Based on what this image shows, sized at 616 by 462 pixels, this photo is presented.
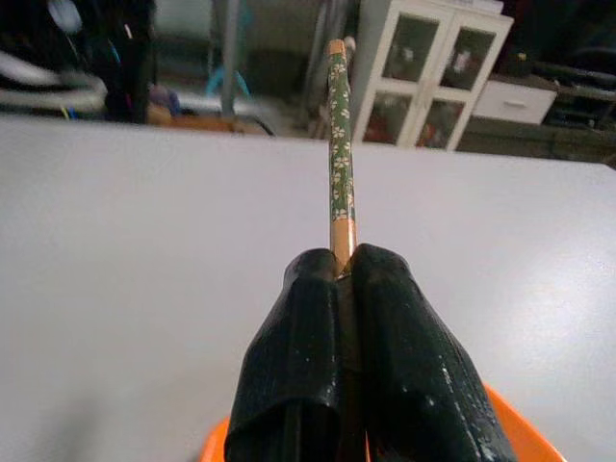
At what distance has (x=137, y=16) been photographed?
85.4cm

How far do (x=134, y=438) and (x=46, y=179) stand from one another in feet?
0.953

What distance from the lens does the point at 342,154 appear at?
117mm

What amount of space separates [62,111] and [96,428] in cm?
47.9

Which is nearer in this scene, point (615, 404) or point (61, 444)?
point (61, 444)

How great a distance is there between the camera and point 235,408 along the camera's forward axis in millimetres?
63

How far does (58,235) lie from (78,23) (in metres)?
0.558

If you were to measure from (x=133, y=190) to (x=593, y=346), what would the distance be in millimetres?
456

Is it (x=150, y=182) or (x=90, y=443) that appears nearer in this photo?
(x=90, y=443)

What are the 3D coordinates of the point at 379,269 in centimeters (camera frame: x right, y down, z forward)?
(1.5, 0.8, 8.2)

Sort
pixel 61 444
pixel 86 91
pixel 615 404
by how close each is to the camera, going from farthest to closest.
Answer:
pixel 86 91, pixel 615 404, pixel 61 444

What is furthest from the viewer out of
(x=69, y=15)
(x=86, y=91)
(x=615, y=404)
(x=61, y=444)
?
(x=69, y=15)

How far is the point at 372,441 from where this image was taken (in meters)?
0.064

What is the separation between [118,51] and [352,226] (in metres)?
0.790

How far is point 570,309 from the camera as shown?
0.373m

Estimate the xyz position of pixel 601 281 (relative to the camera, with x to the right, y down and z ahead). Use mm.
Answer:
(321, 57, 422)

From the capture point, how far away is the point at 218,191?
42.3cm

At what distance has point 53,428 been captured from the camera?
20.7cm

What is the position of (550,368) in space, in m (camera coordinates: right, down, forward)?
(0.192, 0.110, 0.307)

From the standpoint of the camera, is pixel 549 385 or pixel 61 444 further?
pixel 549 385

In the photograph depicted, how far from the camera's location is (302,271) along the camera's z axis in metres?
0.087

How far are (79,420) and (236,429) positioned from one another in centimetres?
20.6

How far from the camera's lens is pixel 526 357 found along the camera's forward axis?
12.27 inches
